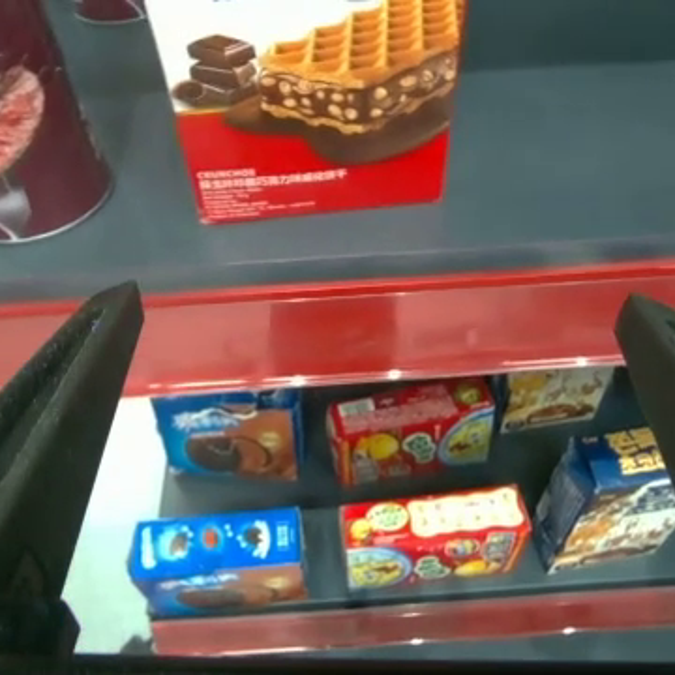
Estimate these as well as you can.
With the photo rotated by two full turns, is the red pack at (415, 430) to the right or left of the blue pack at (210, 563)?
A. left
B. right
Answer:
B
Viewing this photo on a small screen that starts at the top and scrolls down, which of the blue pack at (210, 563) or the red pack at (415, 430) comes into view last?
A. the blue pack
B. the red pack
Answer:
A
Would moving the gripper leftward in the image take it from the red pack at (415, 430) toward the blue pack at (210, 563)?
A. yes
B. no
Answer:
A
